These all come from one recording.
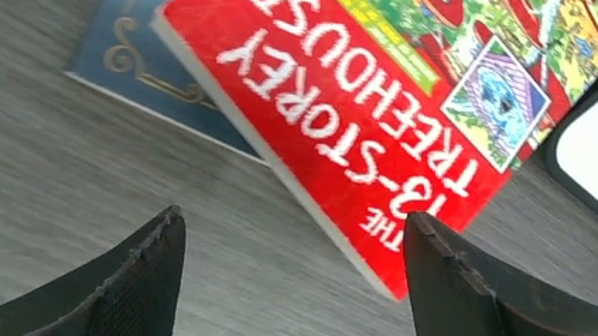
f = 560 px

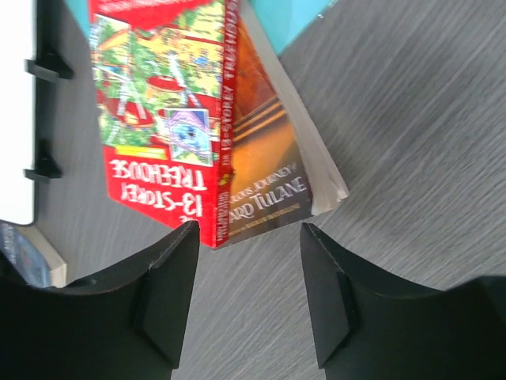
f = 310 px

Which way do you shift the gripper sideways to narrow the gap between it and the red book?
left

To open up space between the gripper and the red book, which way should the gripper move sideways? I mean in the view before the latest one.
left

